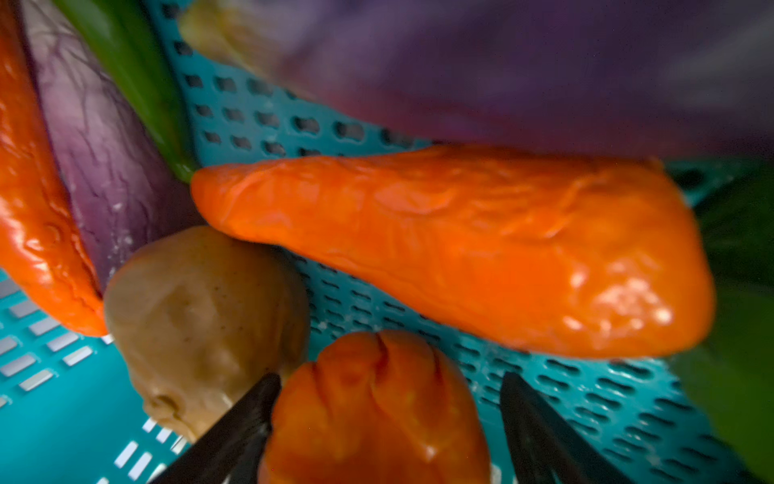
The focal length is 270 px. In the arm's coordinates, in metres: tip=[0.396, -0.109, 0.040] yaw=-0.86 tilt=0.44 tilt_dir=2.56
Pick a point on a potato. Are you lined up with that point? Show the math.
Potato: at (201, 310)
Spot straight below the gripper: (412, 330)
Offset right in the image: about -0.055 m
Offset up in the image: about 0.030 m
Image right, in the arm's axes = (cos(yaw), sin(yaw)) = (cos(-0.86), sin(-0.86)) = (0.652, -0.758)
Image up, in the arm's axes = (-sin(yaw), cos(yaw)) = (0.758, 0.652)
Move = offset right * image right + offset up * image up = -0.055 * (0.652, -0.758) + 0.030 * (0.758, 0.652) = (-0.013, 0.061) m
Target = tip + move = (0.396, -0.109) + (-0.013, 0.061) = (0.383, -0.048) m
Distance to move = sqrt((-0.013)^2 + 0.061^2) = 0.062 m
Lined up (within 0.02 m)? 0.062 >= 0.02, so no
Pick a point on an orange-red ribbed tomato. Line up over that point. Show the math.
Orange-red ribbed tomato: at (377, 411)
Spot straight below the gripper: (412, 330)
Offset right in the image: about 0.005 m (measured in the arm's xy plane; from this camera angle, the point appears left of the landing spot)
Offset up in the image: about 0.024 m (measured in the arm's xy plane; from this camera angle, the point appears below the landing spot)
Image right, in the arm's axes = (cos(yaw), sin(yaw)) = (cos(-0.86), sin(-0.86)) = (0.652, -0.758)
Image up, in the arm's axes = (-sin(yaw), cos(yaw)) = (0.758, 0.652)
Move = offset right * image right + offset up * image up = 0.005 * (0.652, -0.758) + 0.024 * (0.758, 0.652) = (0.021, 0.012) m
Target = tip + move = (0.396, -0.109) + (0.021, 0.012) = (0.417, -0.097) m
Distance to move = sqrt(0.021^2 + 0.012^2) = 0.024 m
Already lined up (within 0.02 m)? 0.024 >= 0.02, so no
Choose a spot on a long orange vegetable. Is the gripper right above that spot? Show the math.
Long orange vegetable: at (460, 251)
Spot straight below the gripper: (412, 330)
Offset right in the image: about 0.018 m
Offset up in the image: about 0.068 m
Image right, in the arm's axes = (cos(yaw), sin(yaw)) = (cos(-0.86), sin(-0.86)) = (0.652, -0.758)
Image up, in the arm's axes = (-sin(yaw), cos(yaw)) = (0.758, 0.652)
Move = offset right * image right + offset up * image up = 0.018 * (0.652, -0.758) + 0.068 * (0.758, 0.652) = (0.063, 0.031) m
Target = tip + move = (0.396, -0.109) + (0.063, 0.031) = (0.459, -0.078) m
Distance to move = sqrt(0.063^2 + 0.031^2) = 0.070 m
Lined up (within 0.02 m)? 0.070 >= 0.02, so no
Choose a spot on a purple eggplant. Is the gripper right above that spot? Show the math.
Purple eggplant: at (109, 167)
Spot straight below the gripper: (412, 330)
Offset right in the image: about -0.104 m
Offset up in the image: about 0.060 m
Image right, in the arm's axes = (cos(yaw), sin(yaw)) = (cos(-0.86), sin(-0.86)) = (0.652, -0.758)
Image up, in the arm's axes = (-sin(yaw), cos(yaw)) = (0.758, 0.652)
Move = offset right * image right + offset up * image up = -0.104 * (0.652, -0.758) + 0.060 * (0.758, 0.652) = (-0.022, 0.118) m
Target = tip + move = (0.396, -0.109) + (-0.022, 0.118) = (0.374, 0.009) m
Distance to move = sqrt((-0.022)^2 + 0.118^2) = 0.120 m
Lined up (within 0.02 m)? 0.120 >= 0.02, so no
